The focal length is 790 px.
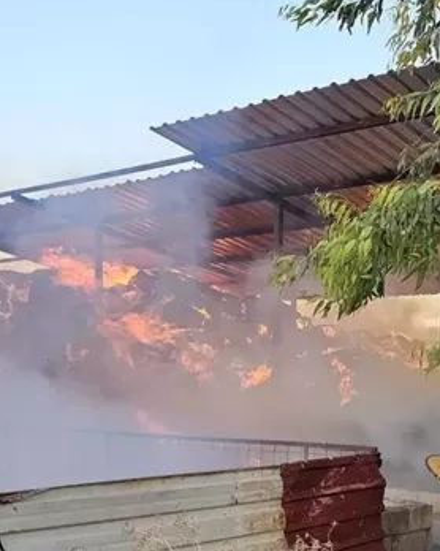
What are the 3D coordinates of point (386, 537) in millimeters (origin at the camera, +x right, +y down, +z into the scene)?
(1404, 2212, 6343)

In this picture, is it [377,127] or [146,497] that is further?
[377,127]

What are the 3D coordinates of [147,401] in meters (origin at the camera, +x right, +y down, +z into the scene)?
(-1.13, 2.00, 12.52)

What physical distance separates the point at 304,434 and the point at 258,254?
3.06 metres

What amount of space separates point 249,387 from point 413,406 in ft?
12.2

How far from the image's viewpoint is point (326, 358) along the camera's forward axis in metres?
13.8

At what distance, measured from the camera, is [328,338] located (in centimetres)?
1445

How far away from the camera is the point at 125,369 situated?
12487mm

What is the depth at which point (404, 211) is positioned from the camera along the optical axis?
9.81 ft

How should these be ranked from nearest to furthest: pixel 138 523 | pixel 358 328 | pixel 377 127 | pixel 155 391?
pixel 138 523
pixel 377 127
pixel 155 391
pixel 358 328

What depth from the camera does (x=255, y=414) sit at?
12516 mm

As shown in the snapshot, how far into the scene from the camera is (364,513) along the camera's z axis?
19.4ft

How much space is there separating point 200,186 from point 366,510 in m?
5.53

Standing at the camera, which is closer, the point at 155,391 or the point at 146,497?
the point at 146,497

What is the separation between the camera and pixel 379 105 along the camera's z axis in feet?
24.2

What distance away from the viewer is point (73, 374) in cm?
1260

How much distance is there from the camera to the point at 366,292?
9.82 ft

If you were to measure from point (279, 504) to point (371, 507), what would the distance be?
100 centimetres

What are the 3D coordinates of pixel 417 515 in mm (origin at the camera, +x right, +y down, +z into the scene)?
(1745, 2124, 6661)

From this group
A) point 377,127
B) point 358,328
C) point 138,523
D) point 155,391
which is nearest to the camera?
point 138,523

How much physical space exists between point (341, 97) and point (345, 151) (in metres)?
1.21

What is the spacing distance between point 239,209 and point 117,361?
127 inches
